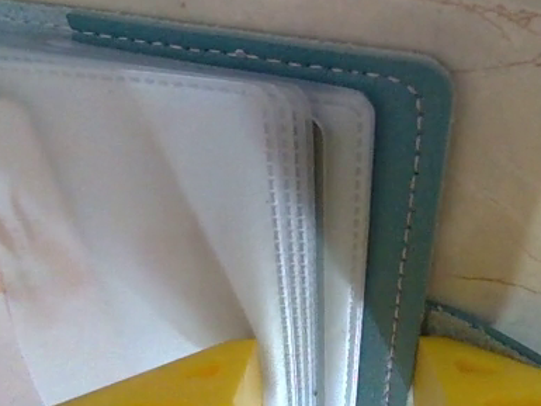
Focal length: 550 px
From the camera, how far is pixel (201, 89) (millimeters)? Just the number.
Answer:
72
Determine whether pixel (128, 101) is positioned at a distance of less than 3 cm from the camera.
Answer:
No.
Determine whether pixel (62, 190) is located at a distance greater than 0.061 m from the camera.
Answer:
Yes.
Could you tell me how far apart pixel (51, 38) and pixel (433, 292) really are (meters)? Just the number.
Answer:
0.072
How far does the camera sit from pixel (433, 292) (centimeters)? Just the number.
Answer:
8.7
